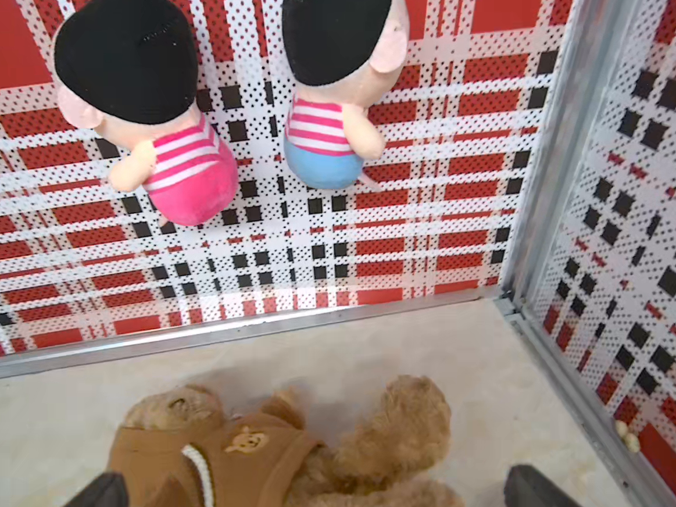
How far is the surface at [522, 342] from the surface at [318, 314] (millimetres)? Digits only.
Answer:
275
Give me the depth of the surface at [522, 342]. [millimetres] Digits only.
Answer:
514
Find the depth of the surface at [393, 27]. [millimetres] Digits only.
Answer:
290
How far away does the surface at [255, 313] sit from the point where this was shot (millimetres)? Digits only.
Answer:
586
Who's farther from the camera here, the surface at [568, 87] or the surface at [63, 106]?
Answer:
surface at [568, 87]
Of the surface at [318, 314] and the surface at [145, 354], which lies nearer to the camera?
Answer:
surface at [145, 354]
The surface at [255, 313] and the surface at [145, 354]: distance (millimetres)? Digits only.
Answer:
163
